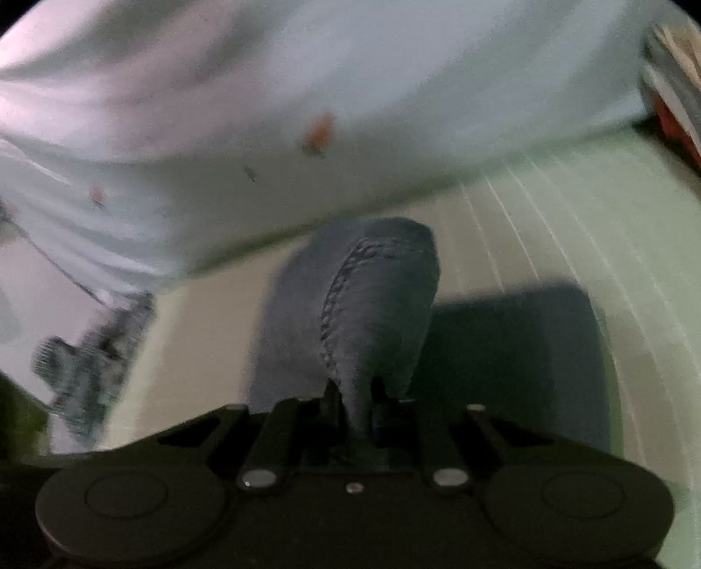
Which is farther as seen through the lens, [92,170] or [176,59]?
[92,170]

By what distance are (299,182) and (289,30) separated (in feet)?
0.729

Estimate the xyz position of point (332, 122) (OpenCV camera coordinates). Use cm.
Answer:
(-3.2, -22.5, 36.2)

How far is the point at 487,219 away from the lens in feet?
1.247

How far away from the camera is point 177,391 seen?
46.0 centimetres

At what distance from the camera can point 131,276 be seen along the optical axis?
2.413 feet

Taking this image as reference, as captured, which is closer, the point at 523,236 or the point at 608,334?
the point at 608,334

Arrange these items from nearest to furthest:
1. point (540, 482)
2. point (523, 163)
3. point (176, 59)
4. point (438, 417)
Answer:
point (540, 482)
point (438, 417)
point (176, 59)
point (523, 163)

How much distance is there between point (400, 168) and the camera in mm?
418

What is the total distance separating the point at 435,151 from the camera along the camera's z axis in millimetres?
391

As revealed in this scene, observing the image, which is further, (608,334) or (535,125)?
(535,125)

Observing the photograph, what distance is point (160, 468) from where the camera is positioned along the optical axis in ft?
0.170

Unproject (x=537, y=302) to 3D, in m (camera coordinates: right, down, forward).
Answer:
(0.165, -0.001, 0.270)

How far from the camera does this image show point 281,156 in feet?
1.333

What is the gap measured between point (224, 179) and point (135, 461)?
18.91 inches

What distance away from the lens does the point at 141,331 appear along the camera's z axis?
66.2 cm

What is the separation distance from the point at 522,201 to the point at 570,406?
276mm

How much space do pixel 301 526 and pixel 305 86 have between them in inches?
16.38

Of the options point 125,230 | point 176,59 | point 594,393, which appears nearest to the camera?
point 594,393

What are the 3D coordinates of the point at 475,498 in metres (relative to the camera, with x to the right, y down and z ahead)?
(0.021, 0.035, 0.049)

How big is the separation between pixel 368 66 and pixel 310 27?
0.087 meters

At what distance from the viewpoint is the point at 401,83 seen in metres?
0.316

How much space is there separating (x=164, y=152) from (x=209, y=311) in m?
0.306
